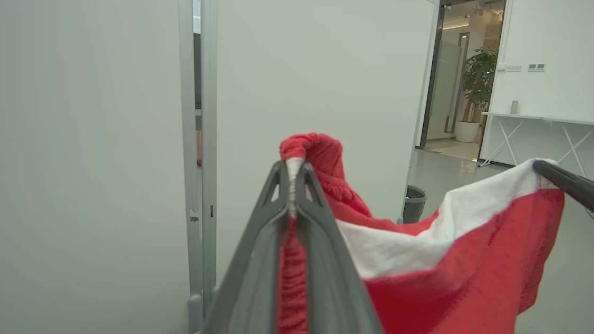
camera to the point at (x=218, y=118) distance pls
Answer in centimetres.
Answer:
approximately 64.6 cm
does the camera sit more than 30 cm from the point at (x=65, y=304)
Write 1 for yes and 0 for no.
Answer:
1
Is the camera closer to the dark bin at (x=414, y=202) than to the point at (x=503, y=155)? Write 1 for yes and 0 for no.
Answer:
1
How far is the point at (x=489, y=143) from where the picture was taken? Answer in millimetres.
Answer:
approximately 3708 mm
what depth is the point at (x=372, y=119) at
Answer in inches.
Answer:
approximately 40.6 in
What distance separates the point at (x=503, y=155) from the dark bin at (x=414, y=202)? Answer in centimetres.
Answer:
approximately 343.3 cm
